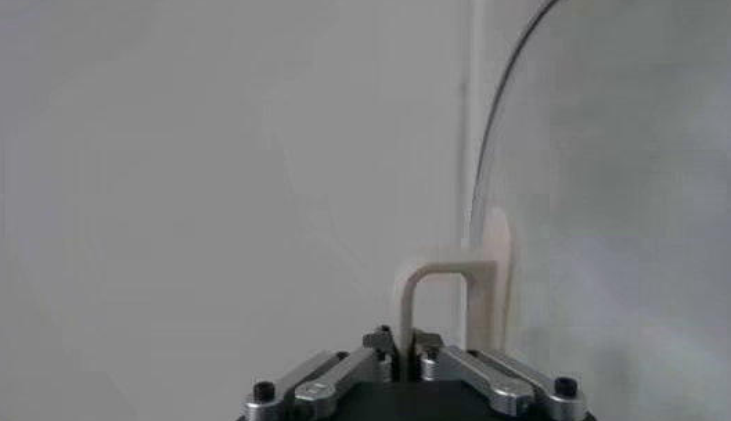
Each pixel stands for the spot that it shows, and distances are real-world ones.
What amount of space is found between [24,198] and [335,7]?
15.43 inches

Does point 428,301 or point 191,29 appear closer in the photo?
point 191,29

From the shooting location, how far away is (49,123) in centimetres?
48.8

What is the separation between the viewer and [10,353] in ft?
1.67

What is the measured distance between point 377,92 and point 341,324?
0.882 feet

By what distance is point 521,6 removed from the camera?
0.38 meters

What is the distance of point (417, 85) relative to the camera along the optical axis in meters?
0.51

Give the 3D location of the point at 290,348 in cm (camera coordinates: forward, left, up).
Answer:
(53.1, 8.9, -16.2)

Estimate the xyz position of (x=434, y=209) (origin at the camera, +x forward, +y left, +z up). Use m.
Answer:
(0.531, -0.080, 0.000)

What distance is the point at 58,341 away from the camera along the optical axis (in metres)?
0.51

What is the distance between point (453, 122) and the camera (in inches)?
20.56

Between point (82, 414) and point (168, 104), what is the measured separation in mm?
370

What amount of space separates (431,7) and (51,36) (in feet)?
1.30

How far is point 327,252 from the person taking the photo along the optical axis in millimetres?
525

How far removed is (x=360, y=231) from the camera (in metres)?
0.53

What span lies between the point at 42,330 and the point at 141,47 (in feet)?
1.08

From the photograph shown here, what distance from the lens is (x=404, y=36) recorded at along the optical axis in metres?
0.51

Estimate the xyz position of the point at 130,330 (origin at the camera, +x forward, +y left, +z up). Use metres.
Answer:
(0.515, 0.267, -0.137)

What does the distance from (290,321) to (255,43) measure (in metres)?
0.31

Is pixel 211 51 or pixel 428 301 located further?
pixel 428 301
